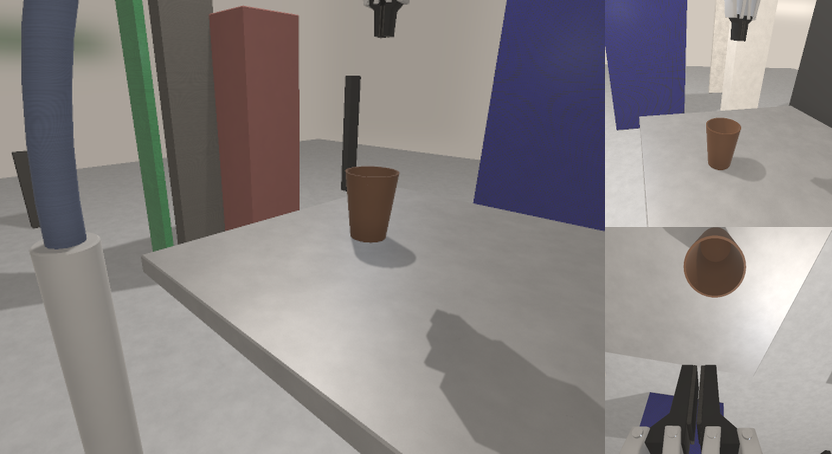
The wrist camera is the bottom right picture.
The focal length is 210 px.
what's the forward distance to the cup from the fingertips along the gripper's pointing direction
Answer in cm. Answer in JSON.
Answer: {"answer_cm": 28.5}
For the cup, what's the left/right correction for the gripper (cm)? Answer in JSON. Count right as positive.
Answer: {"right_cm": 0.7}
